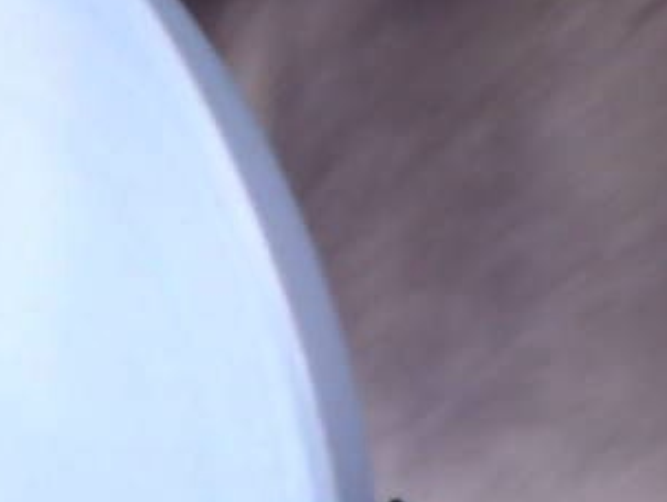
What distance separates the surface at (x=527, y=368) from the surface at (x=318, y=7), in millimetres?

135

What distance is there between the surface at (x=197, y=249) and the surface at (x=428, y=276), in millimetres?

158

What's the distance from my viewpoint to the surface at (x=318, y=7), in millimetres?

320

